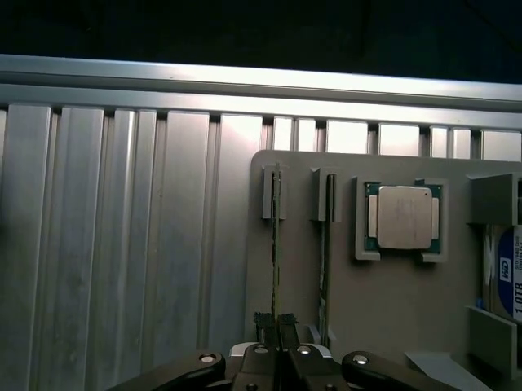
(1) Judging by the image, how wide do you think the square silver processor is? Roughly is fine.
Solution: 38 mm
